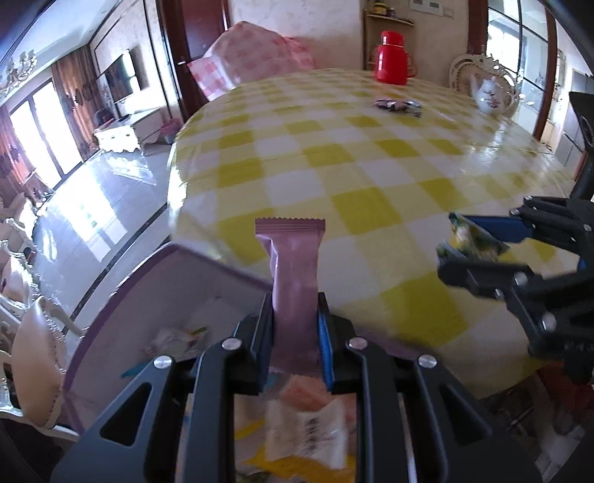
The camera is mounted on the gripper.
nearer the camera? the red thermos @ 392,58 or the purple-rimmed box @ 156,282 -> the purple-rimmed box
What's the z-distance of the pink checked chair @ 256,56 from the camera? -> roughly 968 millimetres
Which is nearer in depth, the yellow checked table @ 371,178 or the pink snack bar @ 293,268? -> the pink snack bar
